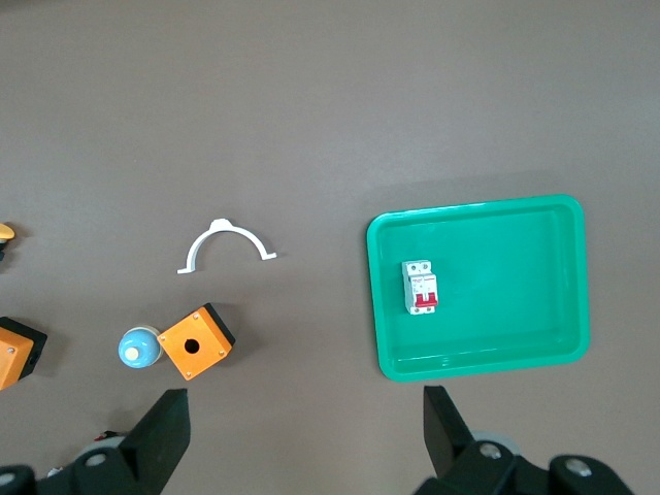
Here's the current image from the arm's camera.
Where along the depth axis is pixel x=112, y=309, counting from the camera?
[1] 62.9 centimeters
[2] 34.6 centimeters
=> [1]
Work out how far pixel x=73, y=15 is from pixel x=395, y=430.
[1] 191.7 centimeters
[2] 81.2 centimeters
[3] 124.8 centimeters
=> [2]
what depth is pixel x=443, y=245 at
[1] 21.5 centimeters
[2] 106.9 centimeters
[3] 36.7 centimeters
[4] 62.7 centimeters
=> [4]
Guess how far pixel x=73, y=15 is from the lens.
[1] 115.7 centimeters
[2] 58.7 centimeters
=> [2]
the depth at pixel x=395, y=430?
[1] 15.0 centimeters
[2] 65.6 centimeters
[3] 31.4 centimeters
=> [2]
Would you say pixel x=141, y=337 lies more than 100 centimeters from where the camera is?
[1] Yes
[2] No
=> [2]
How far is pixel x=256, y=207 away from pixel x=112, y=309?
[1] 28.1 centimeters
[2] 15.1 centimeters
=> [1]
